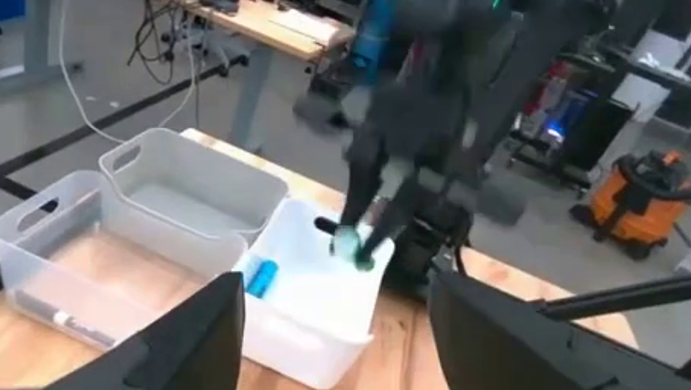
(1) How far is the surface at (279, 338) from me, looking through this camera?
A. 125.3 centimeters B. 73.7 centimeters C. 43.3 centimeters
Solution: C. 43.3 centimeters
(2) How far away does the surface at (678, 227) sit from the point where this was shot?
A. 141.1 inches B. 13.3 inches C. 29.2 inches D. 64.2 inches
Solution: A. 141.1 inches
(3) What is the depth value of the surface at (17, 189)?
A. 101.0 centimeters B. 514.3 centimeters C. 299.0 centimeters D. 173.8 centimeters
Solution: D. 173.8 centimeters
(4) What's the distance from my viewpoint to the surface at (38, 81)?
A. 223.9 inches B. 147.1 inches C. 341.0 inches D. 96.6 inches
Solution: D. 96.6 inches
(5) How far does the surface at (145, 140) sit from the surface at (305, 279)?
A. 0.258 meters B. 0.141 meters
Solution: A. 0.258 meters
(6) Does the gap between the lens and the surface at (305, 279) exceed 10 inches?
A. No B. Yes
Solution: B. Yes
